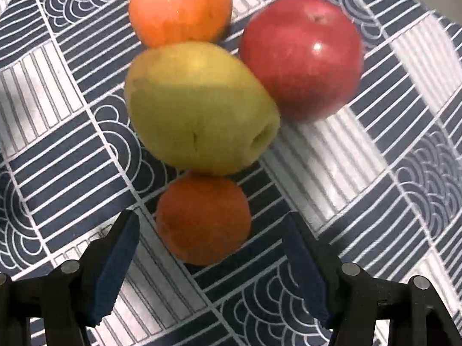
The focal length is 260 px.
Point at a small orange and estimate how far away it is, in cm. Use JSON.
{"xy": [203, 219], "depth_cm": 11.0}
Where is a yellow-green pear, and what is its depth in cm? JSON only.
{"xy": [198, 106], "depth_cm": 9.9}
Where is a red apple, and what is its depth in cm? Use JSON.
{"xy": [301, 57], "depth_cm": 10.8}
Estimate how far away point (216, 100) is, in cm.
9.9
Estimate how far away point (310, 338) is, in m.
0.121
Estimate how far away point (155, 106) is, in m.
0.104
